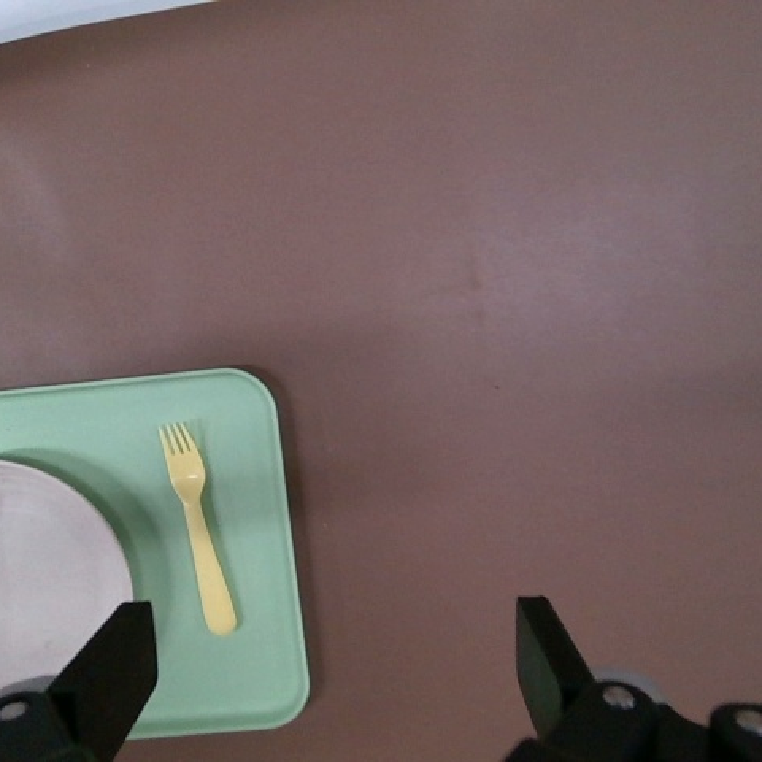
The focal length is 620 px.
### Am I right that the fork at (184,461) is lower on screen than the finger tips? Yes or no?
no

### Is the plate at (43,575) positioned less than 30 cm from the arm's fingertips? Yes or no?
no

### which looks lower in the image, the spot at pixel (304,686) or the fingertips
the spot at pixel (304,686)

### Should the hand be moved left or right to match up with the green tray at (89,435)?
left

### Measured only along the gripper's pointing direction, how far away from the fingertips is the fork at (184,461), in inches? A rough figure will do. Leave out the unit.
11

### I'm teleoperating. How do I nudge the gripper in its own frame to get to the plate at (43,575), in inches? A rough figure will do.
9 left / 4 down / 11 forward

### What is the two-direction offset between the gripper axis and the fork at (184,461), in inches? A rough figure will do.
5 left / 1 down

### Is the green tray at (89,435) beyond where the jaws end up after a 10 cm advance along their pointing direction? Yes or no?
yes

